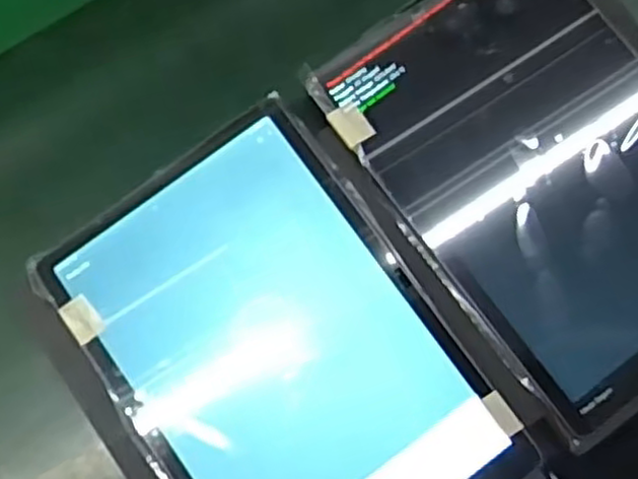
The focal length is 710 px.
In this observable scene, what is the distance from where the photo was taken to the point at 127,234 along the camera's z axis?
16.51 inches

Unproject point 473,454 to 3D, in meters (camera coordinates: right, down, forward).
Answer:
(0.084, 0.115, 0.383)

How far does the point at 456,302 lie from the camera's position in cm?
39.1

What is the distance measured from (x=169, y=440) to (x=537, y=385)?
0.20 m

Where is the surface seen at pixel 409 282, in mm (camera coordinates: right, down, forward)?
(52, 24, 396)

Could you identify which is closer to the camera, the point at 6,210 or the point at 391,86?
the point at 391,86

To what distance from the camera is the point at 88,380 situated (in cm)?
41.1

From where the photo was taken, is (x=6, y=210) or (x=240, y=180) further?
(x=6, y=210)

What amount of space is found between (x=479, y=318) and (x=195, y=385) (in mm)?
161

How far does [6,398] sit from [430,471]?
0.846ft

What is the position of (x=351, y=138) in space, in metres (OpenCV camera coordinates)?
(0.020, -0.058, 0.408)

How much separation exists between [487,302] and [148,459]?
0.660ft

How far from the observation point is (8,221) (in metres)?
0.47

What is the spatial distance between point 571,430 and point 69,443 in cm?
29.0

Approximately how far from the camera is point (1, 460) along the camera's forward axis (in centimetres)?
45.0

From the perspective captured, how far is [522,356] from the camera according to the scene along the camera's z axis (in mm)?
383

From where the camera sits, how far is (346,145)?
409 mm

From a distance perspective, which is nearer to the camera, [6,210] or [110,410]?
[110,410]

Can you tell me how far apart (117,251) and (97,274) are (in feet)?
0.05

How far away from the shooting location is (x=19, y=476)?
44.6cm

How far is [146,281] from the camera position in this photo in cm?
41.3
